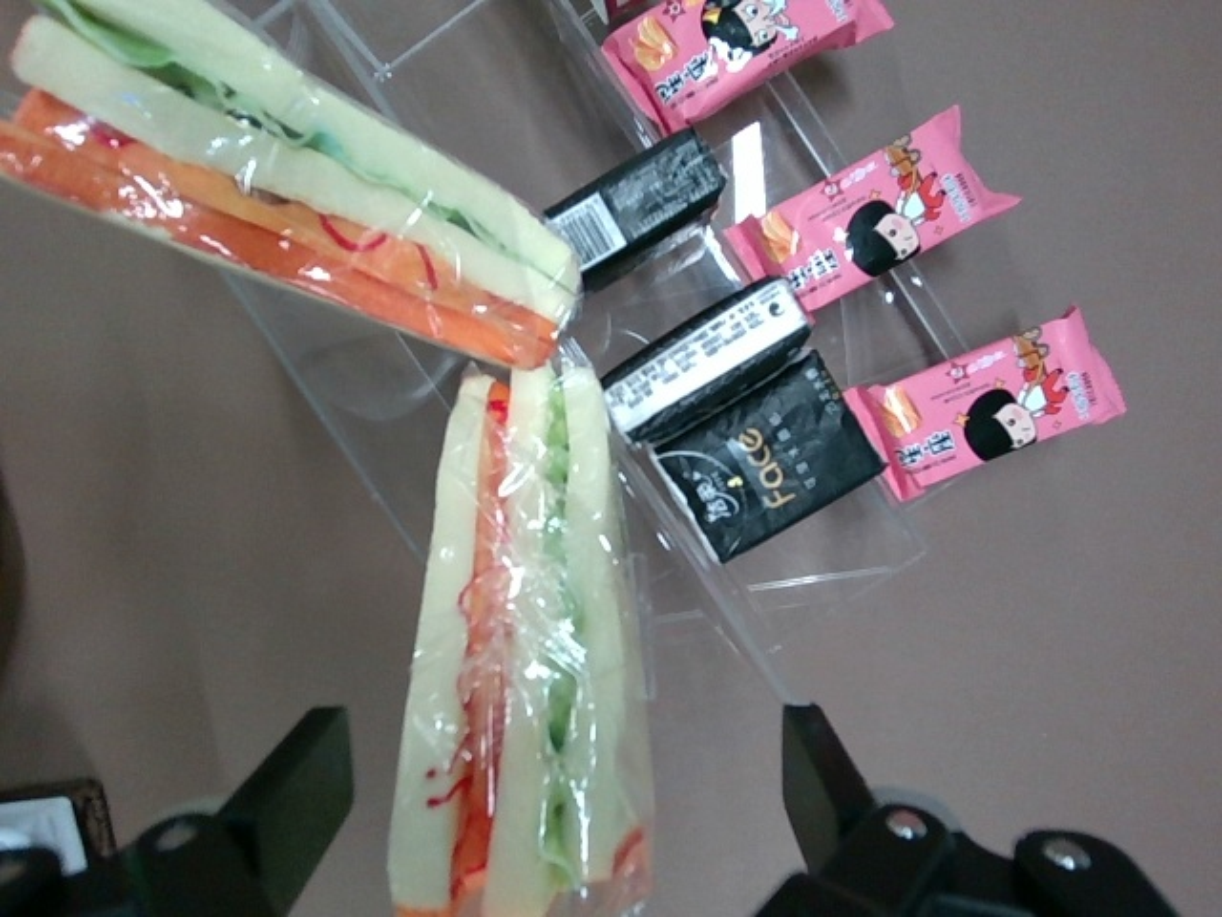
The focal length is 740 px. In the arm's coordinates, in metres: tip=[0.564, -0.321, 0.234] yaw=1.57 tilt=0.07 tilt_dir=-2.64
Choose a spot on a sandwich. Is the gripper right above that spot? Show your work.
Sandwich: at (520, 652)
Where the gripper would land: (577, 694)
Offset right in the image: about -0.014 m
Offset up in the image: about 0.008 m
Image right, in the arm's axes = (cos(yaw), sin(yaw)) = (cos(1.57), sin(1.57)) = (0.001, 1.000)
Image up, in the arm's axes = (-sin(yaw), cos(yaw)) = (-1.000, 0.001)
Move = offset right * image right + offset up * image up = -0.014 * (0.001, 1.000) + 0.008 * (-1.000, 0.001) = (-0.008, -0.014) m
New position = tip + move = (0.564, -0.321) + (-0.008, -0.014) = (0.556, -0.335) m
Length of the move = sqrt((-0.008)^2 + (-0.014)^2) = 0.016 m
Lined up (within 0.02 m)? 0.016 < 0.02, so yes
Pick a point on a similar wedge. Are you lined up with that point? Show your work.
Similar wedge: at (289, 182)
Where the gripper would land: (577, 694)
Offset right in the image: about -0.065 m
Offset up in the image: about 0.118 m
Image right, in the arm's axes = (cos(yaw), sin(yaw)) = (cos(1.57), sin(1.57)) = (0.001, 1.000)
Image up, in the arm's axes = (-sin(yaw), cos(yaw)) = (-1.000, 0.001)
Move = offset right * image right + offset up * image up = -0.065 * (0.001, 1.000) + 0.118 * (-1.000, 0.001) = (-0.118, -0.065) m
New position = tip + move = (0.564, -0.321) + (-0.118, -0.065) = (0.446, -0.386) m
Length of the move = sqrt((-0.118)^2 + (-0.065)^2) = 0.135 m
Lined up (within 0.02 m)? 0.135 >= 0.02, so no
